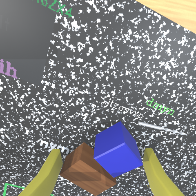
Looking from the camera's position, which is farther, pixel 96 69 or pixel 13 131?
pixel 13 131

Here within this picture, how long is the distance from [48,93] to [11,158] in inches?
3.93

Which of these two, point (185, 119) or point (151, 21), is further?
point (185, 119)

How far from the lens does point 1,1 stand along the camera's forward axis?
0.084 m

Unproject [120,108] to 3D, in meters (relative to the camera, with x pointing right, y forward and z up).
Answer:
(0.021, 0.112, -0.010)

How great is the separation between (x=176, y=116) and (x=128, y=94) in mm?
53

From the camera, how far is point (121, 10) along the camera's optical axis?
0.266 feet

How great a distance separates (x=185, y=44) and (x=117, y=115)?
78mm

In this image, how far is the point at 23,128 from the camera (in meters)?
0.127

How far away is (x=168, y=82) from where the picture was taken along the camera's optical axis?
9.9cm

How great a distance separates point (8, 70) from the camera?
10.3cm

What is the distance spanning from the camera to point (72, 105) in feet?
0.371

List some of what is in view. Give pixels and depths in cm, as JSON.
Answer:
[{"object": "block", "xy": [86, 171], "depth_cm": 11.7}]

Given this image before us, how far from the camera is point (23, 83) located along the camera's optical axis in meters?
0.107

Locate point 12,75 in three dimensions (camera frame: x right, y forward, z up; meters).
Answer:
(-0.071, 0.105, 0.019)

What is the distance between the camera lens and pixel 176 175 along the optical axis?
5.74 inches

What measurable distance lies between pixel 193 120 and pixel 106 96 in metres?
0.088
